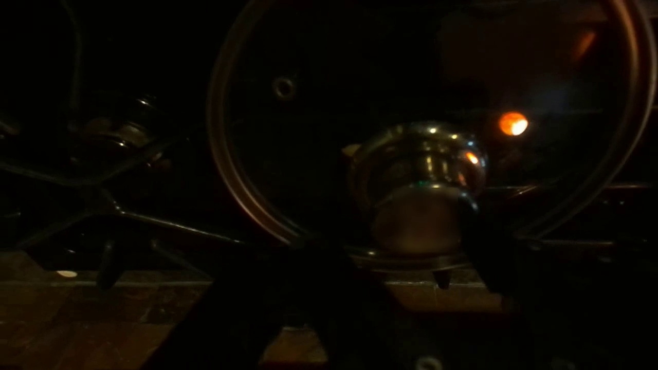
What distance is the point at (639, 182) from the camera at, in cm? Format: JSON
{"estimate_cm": 20.4}
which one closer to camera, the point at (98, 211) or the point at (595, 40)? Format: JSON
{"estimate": "point at (595, 40)"}
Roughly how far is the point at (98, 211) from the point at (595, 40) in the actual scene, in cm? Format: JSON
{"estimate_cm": 28.5}
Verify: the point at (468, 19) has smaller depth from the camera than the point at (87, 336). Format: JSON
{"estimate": true}
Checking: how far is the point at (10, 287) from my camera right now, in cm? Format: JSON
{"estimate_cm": 44.4}
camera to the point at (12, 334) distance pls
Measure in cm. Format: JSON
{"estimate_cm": 40.1}
